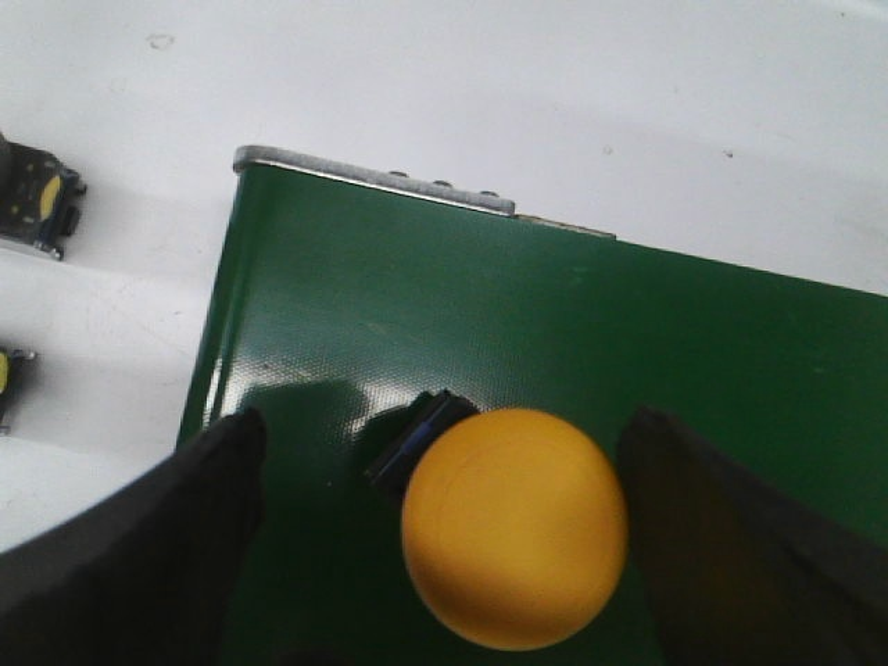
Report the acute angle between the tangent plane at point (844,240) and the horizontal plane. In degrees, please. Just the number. 0
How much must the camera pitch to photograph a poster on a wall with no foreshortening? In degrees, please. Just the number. 78
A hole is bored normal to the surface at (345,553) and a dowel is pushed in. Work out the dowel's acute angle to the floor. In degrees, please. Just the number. 89
